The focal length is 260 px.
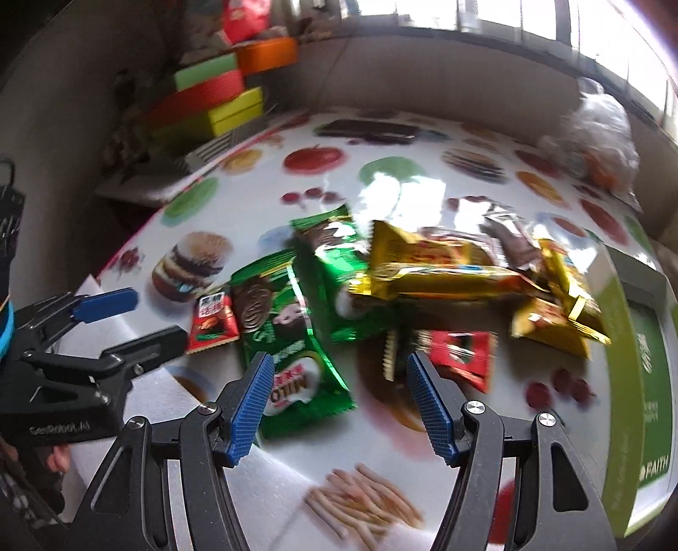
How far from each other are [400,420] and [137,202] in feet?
1.878

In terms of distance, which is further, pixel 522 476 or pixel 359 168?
pixel 359 168

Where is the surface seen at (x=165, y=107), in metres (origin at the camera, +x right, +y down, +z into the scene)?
(-0.313, -0.327, 0.306)

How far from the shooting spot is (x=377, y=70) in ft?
1.422

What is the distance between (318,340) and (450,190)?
0.217m

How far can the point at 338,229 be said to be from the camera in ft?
0.659

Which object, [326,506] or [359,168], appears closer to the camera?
[326,506]

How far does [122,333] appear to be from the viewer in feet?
0.578

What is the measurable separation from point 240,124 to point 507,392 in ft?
1.878

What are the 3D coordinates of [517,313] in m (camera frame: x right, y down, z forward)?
(0.118, 0.016, 0.142)

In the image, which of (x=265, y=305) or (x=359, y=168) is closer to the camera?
(x=265, y=305)

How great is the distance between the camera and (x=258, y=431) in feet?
0.421

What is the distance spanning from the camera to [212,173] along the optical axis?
0.345 metres

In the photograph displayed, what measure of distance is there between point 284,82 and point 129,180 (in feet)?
1.582

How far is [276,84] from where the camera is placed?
1.577 feet

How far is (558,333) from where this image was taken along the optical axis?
12.2 centimetres

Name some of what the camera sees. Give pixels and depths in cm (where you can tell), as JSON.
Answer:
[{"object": "small red packet", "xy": [212, 318], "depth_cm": 16.1}, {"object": "green open box", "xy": [636, 360]}, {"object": "green Milo packet", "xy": [293, 339], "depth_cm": 14.7}]

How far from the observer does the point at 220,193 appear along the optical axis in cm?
29.6
